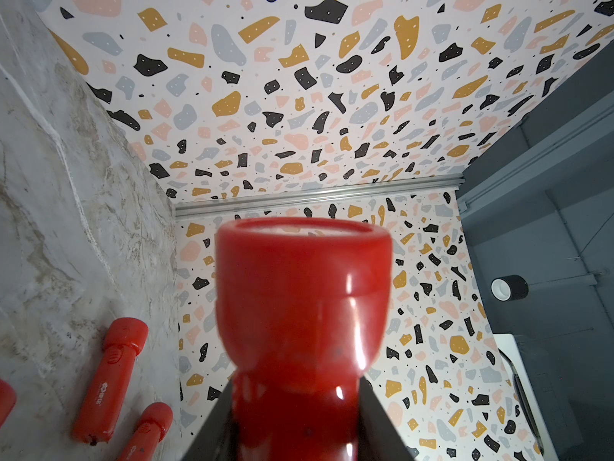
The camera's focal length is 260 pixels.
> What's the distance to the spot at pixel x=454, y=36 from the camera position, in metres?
0.461 metres from the camera.
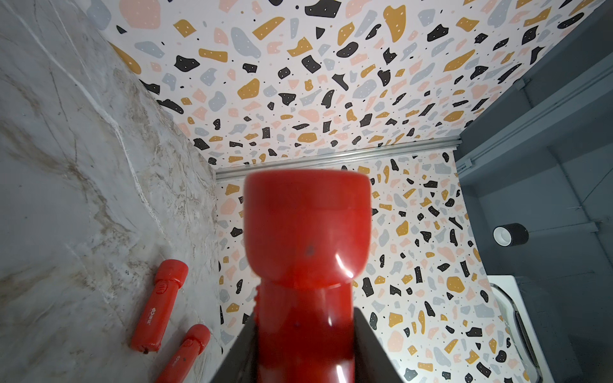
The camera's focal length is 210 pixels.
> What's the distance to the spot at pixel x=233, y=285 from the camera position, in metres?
0.703 metres from the camera.
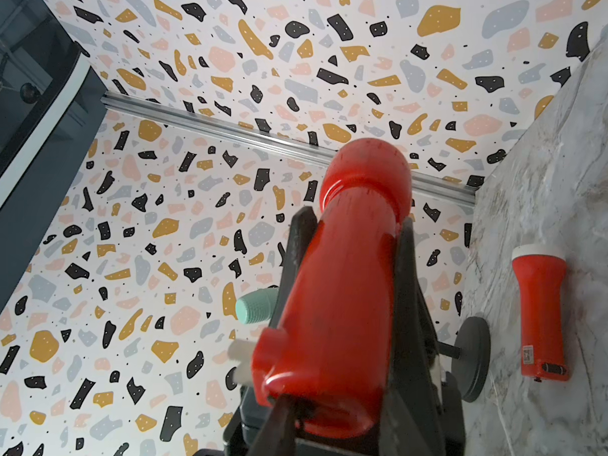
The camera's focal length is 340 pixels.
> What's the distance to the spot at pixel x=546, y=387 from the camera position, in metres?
0.306 metres from the camera.
